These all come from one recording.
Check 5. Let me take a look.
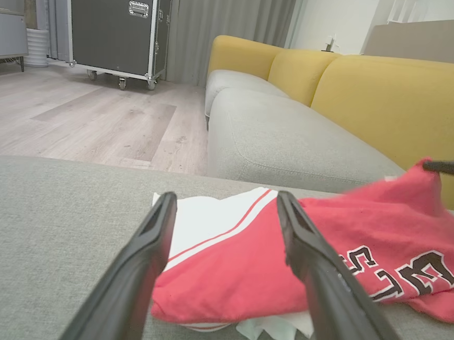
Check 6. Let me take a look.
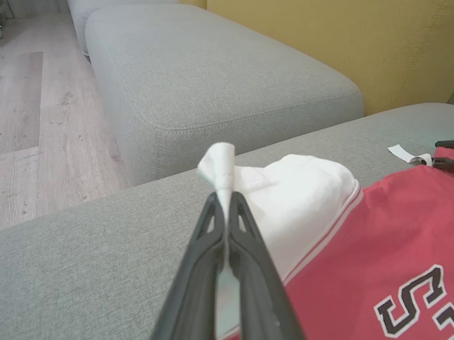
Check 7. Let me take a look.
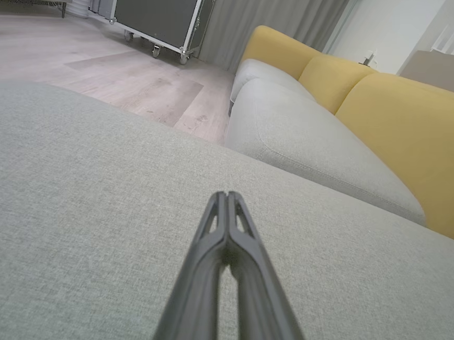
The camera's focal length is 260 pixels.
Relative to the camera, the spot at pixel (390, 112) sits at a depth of 1133 millimetres.
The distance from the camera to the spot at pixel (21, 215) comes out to 170 millimetres.
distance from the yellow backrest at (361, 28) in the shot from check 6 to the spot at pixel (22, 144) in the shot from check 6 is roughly 1155 millimetres
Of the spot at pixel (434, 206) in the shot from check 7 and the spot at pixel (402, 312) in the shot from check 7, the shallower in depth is the spot at pixel (402, 312) in the shot from check 7.
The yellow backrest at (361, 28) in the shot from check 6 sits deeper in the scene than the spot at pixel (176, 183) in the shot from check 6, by 352 millimetres.
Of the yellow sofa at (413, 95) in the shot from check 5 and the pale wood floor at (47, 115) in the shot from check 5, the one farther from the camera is the pale wood floor.
